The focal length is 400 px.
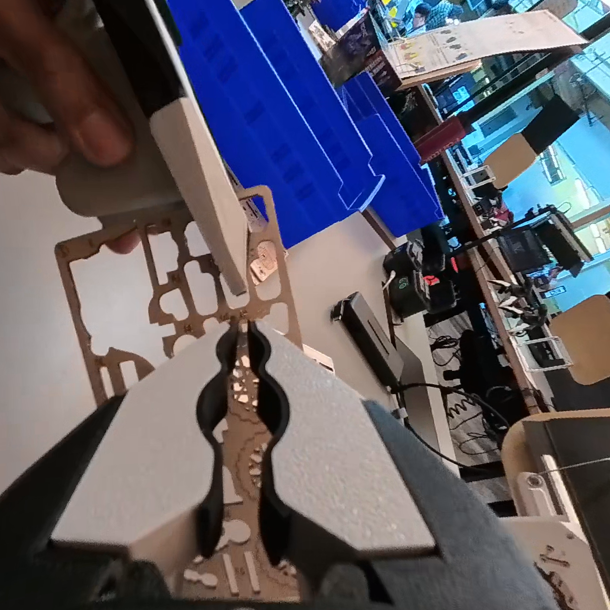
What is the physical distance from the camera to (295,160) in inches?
17.43

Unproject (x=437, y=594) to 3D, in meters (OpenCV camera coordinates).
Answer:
(0.019, 0.042, 0.056)

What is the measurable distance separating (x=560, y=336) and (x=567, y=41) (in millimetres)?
1188

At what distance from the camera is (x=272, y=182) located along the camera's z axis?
46.1cm

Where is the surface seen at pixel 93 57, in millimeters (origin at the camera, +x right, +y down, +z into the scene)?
(-71, -79, 134)

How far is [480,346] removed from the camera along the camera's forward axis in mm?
2064

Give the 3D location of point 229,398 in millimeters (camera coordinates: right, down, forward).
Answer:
(-30, 38, 150)

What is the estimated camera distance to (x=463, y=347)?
7.409 ft

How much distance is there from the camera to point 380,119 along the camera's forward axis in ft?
2.601

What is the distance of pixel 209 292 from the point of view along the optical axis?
347 mm

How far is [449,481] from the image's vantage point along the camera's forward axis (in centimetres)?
7.6

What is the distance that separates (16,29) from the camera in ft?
0.411

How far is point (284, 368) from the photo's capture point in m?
0.104
